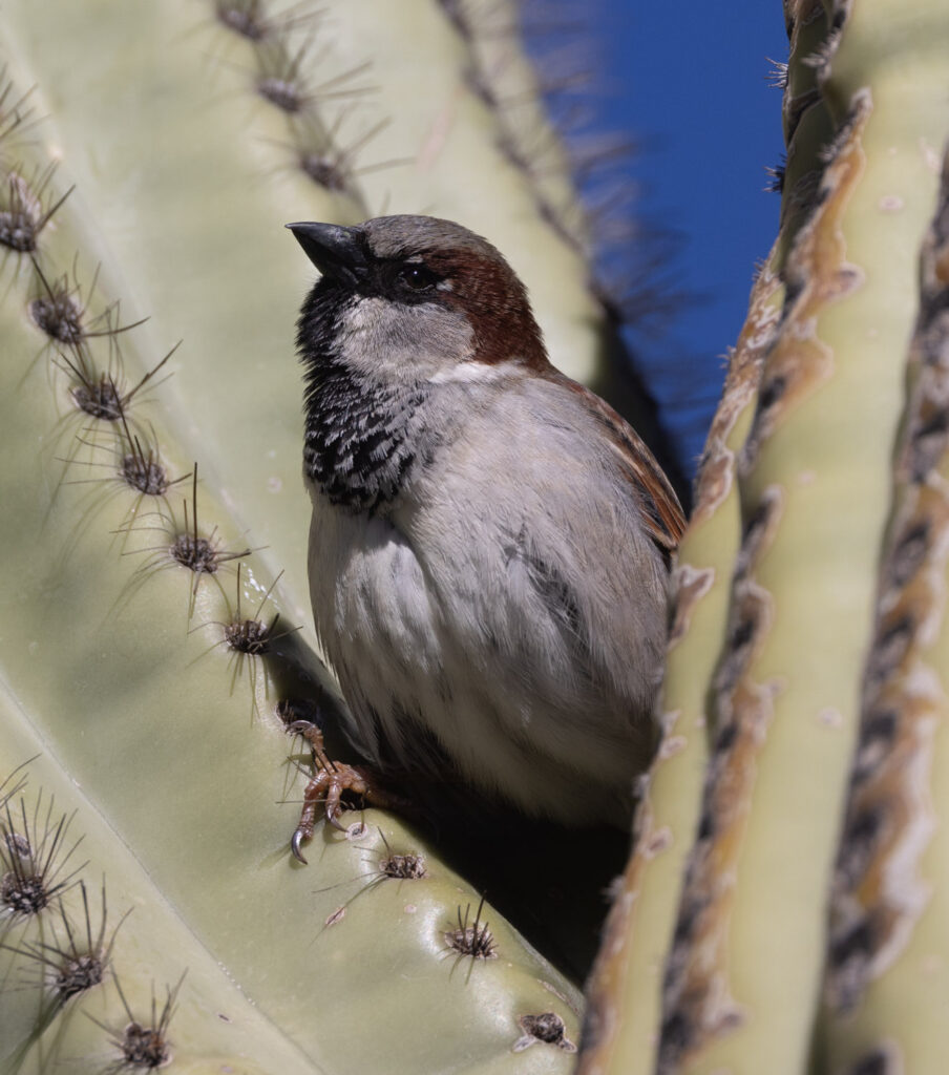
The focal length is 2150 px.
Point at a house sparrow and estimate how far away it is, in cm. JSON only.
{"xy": [477, 530], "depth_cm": 30.8}
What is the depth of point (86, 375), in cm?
31.3
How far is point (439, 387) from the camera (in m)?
0.329
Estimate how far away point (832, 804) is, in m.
0.205
